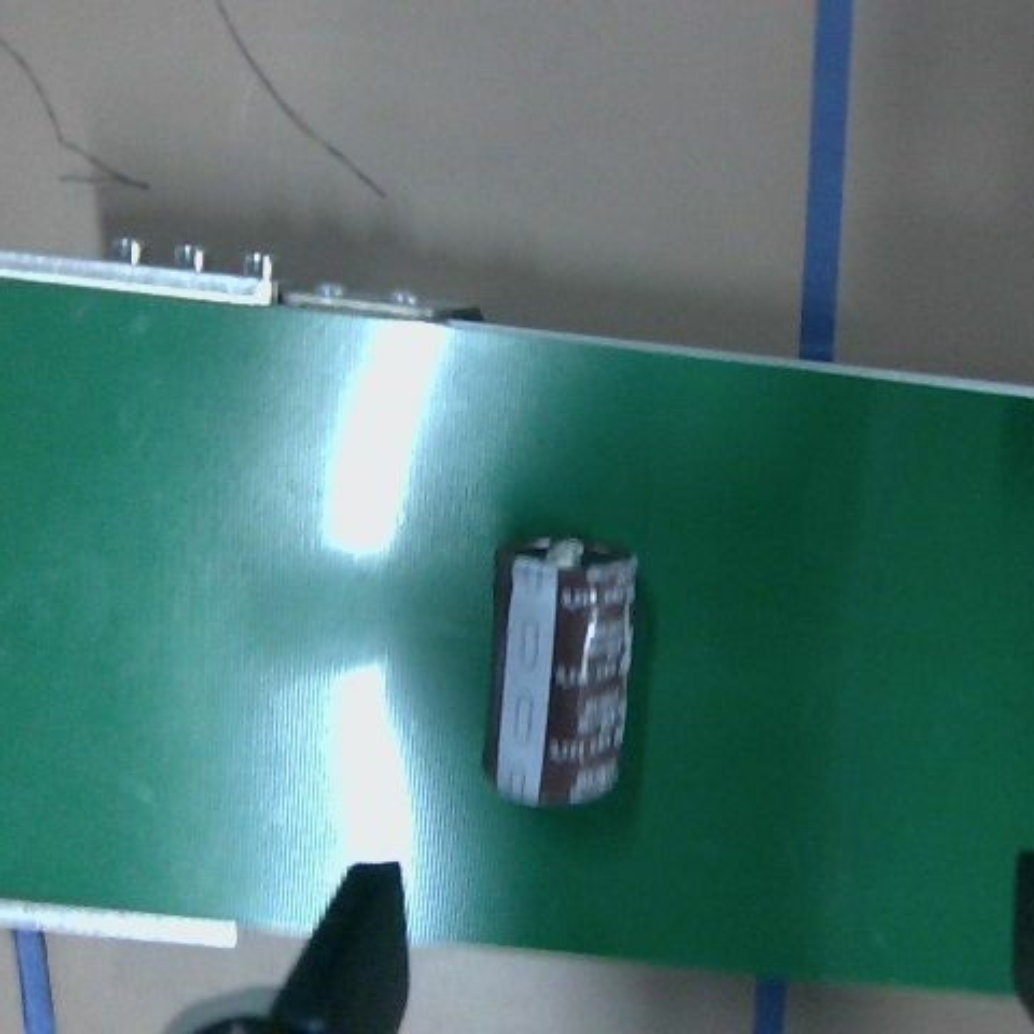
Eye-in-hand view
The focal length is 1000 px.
<question>Let's figure out how wide the capacitor is. Use millimeters. Return JSON.</question>
<answer>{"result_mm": 29}</answer>
<question>how far away is the capacitor from the camera in this shot
Use millimeters. Return JSON.</question>
<answer>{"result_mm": 211}</answer>
<question>how long is the capacitor
Use millimeters. Return JSON.</question>
<answer>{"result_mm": 59}</answer>
